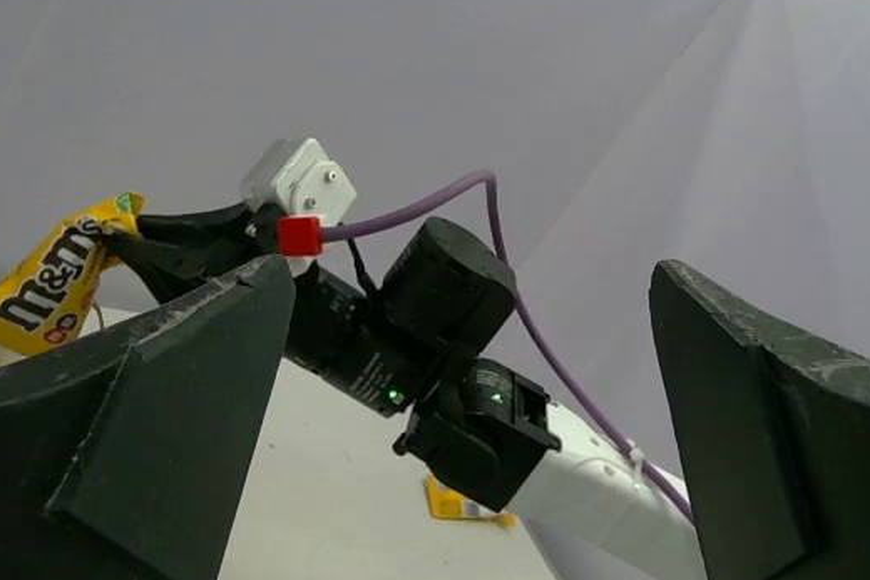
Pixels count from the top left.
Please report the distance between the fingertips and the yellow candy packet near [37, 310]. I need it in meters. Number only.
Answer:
0.344
